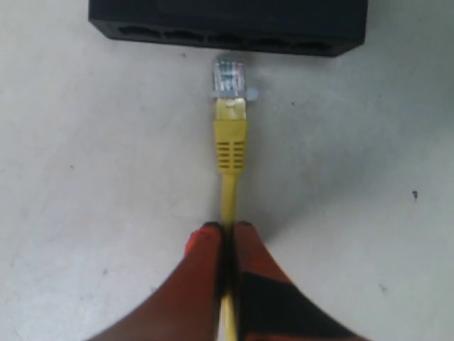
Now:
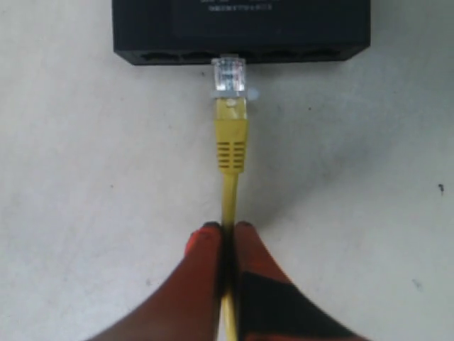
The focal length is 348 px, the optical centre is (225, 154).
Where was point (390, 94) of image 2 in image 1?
[375, 96]
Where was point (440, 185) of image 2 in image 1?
[414, 192]
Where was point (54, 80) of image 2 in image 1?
[17, 44]
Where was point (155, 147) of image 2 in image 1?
[125, 129]
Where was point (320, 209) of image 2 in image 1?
[294, 209]
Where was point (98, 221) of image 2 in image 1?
[55, 204]
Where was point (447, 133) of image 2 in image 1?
[426, 142]
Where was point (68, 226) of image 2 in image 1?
[20, 206]
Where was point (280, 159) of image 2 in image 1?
[258, 154]
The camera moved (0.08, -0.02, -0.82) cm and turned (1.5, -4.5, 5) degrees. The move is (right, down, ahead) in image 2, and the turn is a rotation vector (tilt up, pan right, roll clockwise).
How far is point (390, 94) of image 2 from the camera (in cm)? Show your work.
Same point in image 1: (375, 96)
Lens distortion: small
With the camera's turn undone = (375, 96) rotated by (-1.5, 4.5, -5) degrees = (402, 89)
Disparity in x = 402 − 390 = 12 px
Pixels from centre = 402 − 225 = 177 px
Depth = (focal length × move right − pixels from centre × move ahead) ÷ disparity = (348 × 0.08 − 177 × (-0.82)) ÷ 12 = (27.84 − (-145.14)) ÷ 12 = 172.98 ÷ 12 = 14.4 cm
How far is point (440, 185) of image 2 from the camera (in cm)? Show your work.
Same point in image 1: (414, 192)
Lens distortion: small
With the camera's turn undone = (414, 192) rotated by (-1.5, 4.5, -5) degrees = (455, 185)
Disparity in x = 455 − 440 = 15 px
Pixels from centre = 455 − 225 = 230 px
Depth = (focal length × move right − pixels from centre × move ahead) ÷ disparity = (348 × 0.08 − 230 × (-0.82)) ÷ 15 = (27.84 − (-188.6)) ÷ 15 = 216.44 ÷ 15 = 14.4 cm
